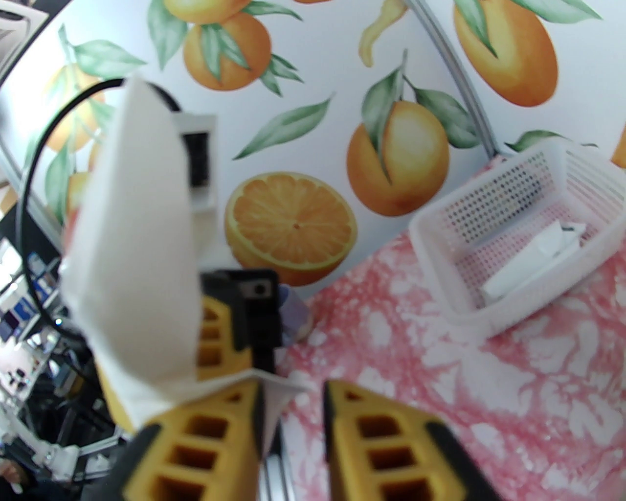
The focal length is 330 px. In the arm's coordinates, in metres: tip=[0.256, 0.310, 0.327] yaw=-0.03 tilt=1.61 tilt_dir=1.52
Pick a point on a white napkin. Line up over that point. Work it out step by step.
White napkin: at (131, 281)
Spot straight below the gripper: below the image
Offset right in the image ≈ 0.004 m
Offset up in the image ≈ -0.019 m (measured in the arm's xy plane; from this camera angle, the point appears above the landing spot)
Image right, in the arm's axes = (cos(yaw), sin(yaw)) = (cos(-0.03), sin(-0.03)) = (1.000, -0.030)
Image up, in the arm's axes = (-sin(yaw), cos(yaw)) = (0.030, 1.000)
Move = offset right × image right + offset up × image up = 0.004 × (1.000, -0.030) + (-0.019) × (0.030, 1.000) = (0.003, -0.019) m
New position = tip + move = (0.256, 0.310) + (0.003, -0.019) = (0.259, 0.291) m
Length of the move = √(0.003² + (-0.019)²) = 0.019 m
Lined up already (within 0.02 m)? 0.019 < 0.02, so yes
